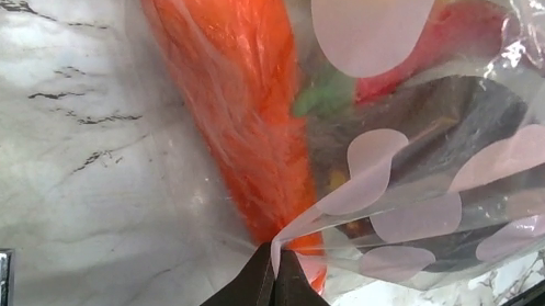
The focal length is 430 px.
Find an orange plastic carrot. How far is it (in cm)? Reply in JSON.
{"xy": [214, 8], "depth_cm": 11.1}
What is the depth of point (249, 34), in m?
0.116
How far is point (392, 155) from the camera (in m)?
0.145
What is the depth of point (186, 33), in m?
0.115
